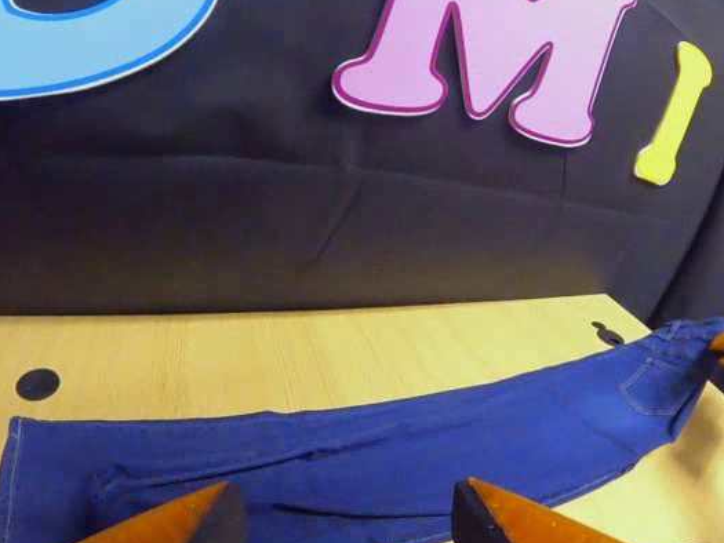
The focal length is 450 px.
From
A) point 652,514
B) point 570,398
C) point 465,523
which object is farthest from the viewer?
point 570,398

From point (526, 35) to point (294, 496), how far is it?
1.816 ft

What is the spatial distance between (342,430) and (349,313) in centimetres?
22.2

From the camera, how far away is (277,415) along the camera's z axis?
1.391 ft

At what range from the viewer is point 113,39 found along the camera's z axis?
25.7 cm

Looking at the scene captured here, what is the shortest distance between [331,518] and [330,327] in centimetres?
29.9

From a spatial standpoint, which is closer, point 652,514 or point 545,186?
point 652,514

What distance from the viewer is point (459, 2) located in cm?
33.4

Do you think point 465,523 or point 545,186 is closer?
point 465,523

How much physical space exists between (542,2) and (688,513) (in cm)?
68.4

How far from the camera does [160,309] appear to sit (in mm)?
505

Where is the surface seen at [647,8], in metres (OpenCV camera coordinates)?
(0.371, -0.394, 0.382)

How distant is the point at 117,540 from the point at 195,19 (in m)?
0.372

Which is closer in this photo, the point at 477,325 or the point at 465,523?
the point at 465,523

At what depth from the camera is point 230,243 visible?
468 mm

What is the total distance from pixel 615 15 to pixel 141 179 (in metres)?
0.569

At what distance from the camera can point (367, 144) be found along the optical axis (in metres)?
0.428

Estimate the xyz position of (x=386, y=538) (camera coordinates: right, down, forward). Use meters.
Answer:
(0.023, 0.259, 0.313)

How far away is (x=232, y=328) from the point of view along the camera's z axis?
0.537 meters

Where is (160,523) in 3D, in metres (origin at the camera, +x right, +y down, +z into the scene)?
(-0.061, 0.086, 0.103)

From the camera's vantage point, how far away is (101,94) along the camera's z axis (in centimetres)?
29.2

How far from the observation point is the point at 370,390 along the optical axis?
1.598 feet

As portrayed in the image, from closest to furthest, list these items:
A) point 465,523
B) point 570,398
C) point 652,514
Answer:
point 465,523 < point 652,514 < point 570,398
